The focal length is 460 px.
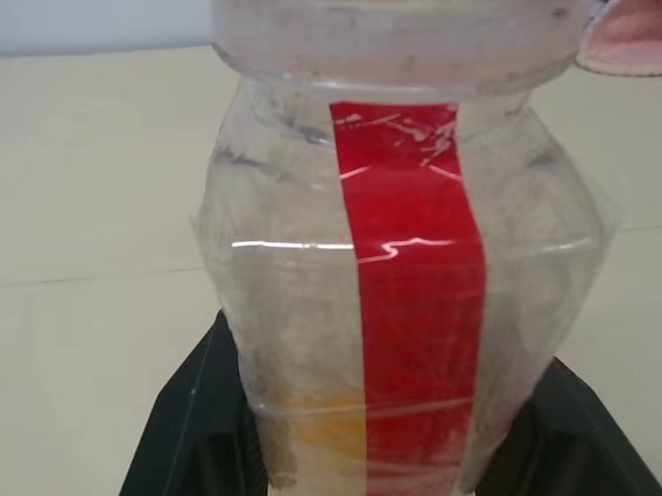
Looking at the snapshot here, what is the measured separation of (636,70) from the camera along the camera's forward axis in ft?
1.35

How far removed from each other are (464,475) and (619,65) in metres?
0.47

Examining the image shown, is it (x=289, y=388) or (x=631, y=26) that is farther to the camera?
(x=631, y=26)

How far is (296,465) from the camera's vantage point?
0.06 meters

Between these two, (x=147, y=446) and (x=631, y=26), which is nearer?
(x=147, y=446)

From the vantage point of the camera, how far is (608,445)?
62 mm

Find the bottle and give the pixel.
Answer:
[412, 266]

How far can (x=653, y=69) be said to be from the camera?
1.350 ft

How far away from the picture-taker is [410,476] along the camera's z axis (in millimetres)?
61

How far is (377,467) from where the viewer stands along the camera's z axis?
0.197 feet

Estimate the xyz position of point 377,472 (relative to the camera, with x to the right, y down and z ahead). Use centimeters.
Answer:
(0.6, 3.0, 6.0)

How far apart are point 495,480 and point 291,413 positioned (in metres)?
0.03

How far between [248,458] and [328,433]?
0.01m

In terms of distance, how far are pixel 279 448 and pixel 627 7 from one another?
1.769 ft

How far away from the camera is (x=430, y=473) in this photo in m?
0.06

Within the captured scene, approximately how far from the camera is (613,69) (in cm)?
41.5

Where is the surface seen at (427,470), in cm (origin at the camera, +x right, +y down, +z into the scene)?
(1.3, 3.0, 6.1)
